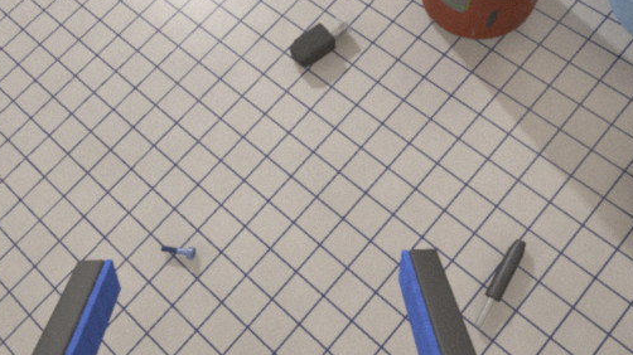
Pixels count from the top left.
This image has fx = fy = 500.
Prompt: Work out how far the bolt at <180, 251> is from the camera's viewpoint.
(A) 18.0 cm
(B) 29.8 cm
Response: B

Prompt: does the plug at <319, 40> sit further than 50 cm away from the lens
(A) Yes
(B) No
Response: B

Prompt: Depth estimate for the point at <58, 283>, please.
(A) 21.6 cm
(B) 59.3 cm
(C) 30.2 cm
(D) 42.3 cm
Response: C

